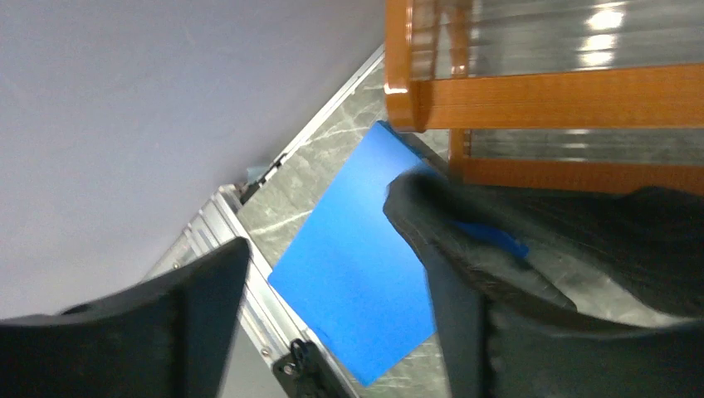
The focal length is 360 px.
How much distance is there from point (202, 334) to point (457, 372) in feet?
0.252

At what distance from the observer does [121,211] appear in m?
0.317

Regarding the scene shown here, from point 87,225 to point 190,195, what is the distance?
0.102m

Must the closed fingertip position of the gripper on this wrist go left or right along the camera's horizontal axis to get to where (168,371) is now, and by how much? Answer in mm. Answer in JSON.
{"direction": "left", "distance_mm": 38}

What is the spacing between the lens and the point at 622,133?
0.242m

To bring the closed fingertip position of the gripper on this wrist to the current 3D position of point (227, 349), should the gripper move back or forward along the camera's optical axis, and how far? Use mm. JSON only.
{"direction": "back", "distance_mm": 23}

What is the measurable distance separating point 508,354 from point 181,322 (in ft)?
0.256

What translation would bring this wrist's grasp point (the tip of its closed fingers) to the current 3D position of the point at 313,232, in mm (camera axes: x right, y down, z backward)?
(-32, 14, -211)

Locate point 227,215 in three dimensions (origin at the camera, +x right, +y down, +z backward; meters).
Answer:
(-0.145, 0.016, -0.422)

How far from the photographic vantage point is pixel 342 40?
11.83 inches

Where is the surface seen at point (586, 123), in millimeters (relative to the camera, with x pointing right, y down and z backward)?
(82, -27, -123)

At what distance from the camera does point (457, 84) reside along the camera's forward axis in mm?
139

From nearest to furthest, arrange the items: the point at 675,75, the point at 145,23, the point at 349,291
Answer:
the point at 675,75 < the point at 145,23 < the point at 349,291

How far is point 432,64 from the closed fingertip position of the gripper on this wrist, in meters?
0.085

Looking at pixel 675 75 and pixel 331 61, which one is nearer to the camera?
pixel 675 75

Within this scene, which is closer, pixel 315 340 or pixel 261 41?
pixel 261 41

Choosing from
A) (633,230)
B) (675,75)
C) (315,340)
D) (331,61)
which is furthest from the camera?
(315,340)

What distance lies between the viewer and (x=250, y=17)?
0.727 ft

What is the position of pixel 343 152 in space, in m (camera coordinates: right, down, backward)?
(-0.007, -0.047, -0.346)

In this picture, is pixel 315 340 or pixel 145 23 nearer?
pixel 145 23

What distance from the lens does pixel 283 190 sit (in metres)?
0.384

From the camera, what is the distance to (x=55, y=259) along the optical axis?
31.3 cm

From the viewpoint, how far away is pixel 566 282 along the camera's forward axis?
27.8 cm

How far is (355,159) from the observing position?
0.320 m

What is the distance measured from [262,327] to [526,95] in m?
0.392

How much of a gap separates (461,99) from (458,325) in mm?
85

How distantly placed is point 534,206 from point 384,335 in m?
0.193
